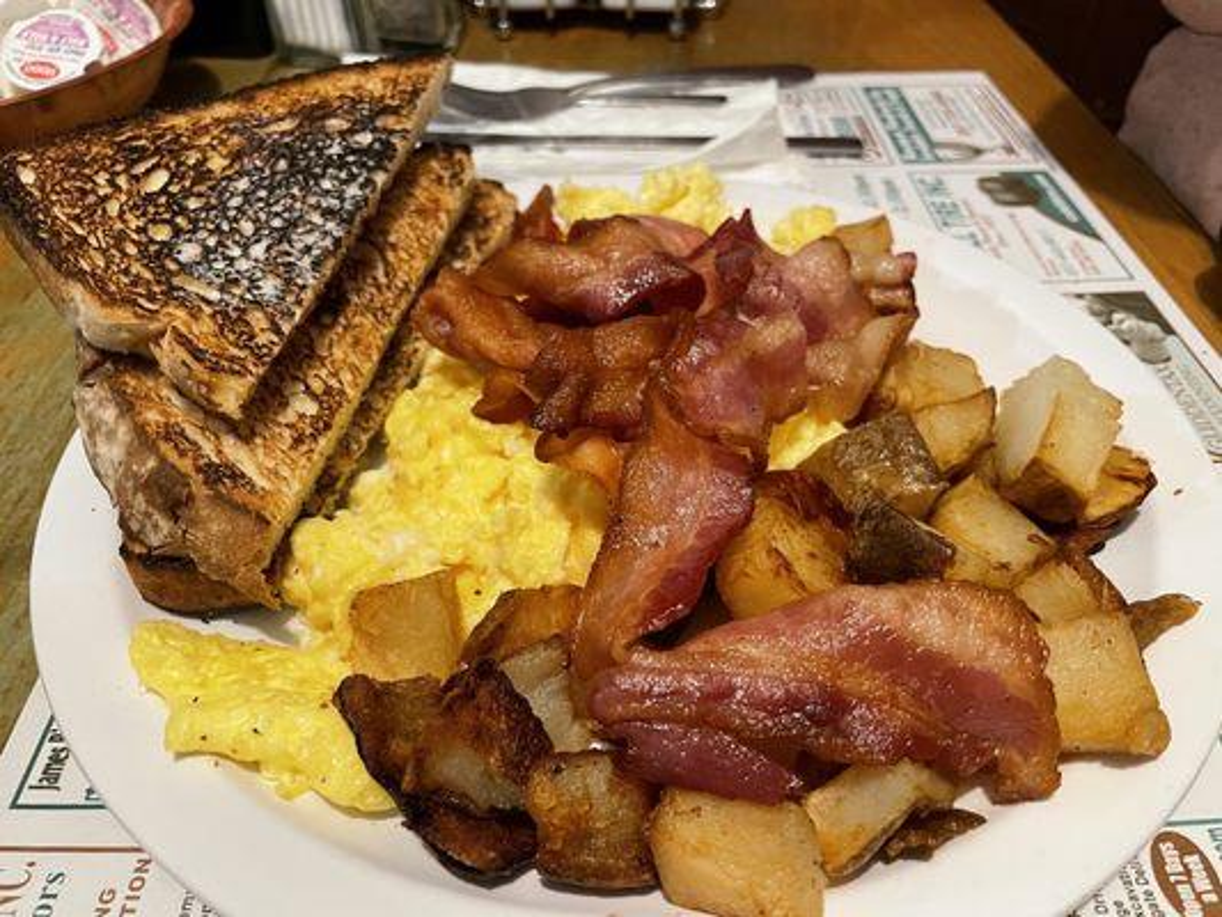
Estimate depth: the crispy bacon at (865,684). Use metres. 0.315 metres.
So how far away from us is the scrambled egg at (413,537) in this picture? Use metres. 0.373 metres.
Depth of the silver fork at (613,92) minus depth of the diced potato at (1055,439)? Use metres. 0.225 metres.
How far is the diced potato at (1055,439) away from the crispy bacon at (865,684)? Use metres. 0.084 metres.
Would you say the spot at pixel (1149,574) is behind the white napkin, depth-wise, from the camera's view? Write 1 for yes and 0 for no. 0
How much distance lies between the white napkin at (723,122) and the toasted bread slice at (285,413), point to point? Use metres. 0.238 metres.
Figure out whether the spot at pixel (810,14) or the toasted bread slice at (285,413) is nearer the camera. The toasted bread slice at (285,413).
